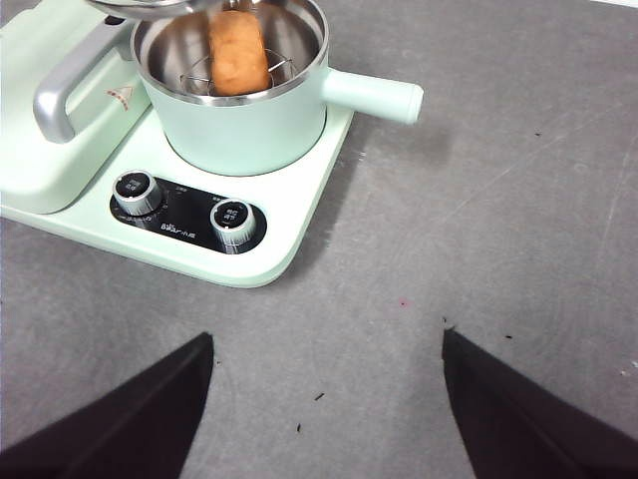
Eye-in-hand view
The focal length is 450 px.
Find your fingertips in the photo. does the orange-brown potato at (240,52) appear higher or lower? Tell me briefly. The orange-brown potato at (240,52) is higher in the photo.
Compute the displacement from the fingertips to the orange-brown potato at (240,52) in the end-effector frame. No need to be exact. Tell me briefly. About 7 centimetres left, 8 centimetres up and 28 centimetres forward.
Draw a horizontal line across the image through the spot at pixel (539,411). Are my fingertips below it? No.
